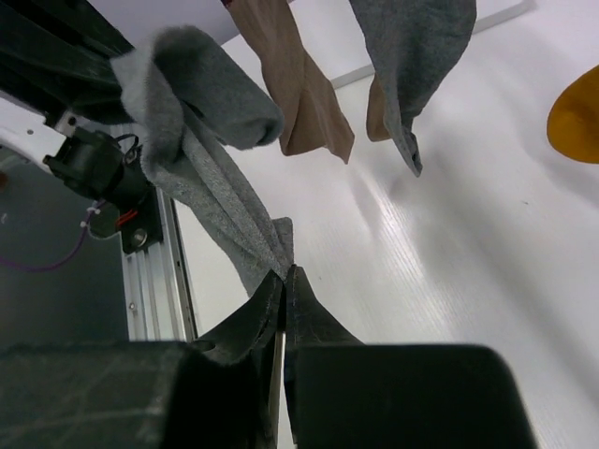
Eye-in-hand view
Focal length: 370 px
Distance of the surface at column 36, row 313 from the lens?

59.3 cm

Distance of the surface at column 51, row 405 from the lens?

3.1 cm

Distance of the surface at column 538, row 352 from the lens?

34.5 cm

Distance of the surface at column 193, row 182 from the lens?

15.0 cm

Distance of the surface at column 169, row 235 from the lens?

54.7 cm

